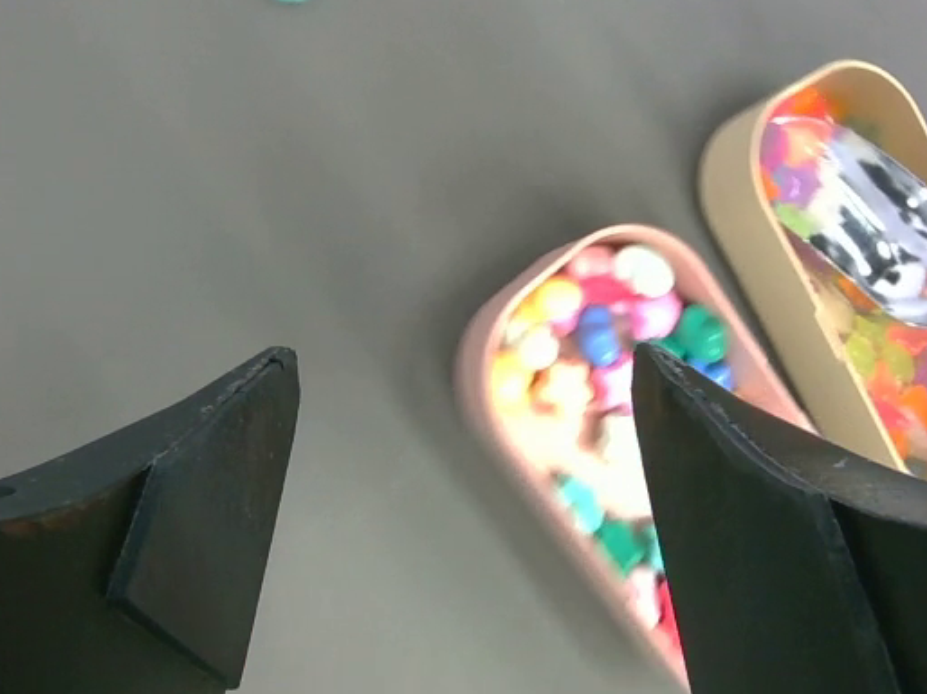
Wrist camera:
Question: Along the direction of approach, how far does the shiny metal scoop at pixel <879, 228> lie ahead of the tips? Report lengths in millimetres. Number only.
Answer: 129

Question: so is the pink tray at pixel <615, 489> left of the tool tip or what
Answer: No.

Question: From the tips of the fingers, how far forward along the approach axis is the pink tray at pixel <615, 489>? Report lengths in millimetres. Number only.
Answer: 36

Question: Does the shiny metal scoop at pixel <879, 228> sit on the left-hand side of the gripper in this picture?
Answer: No.

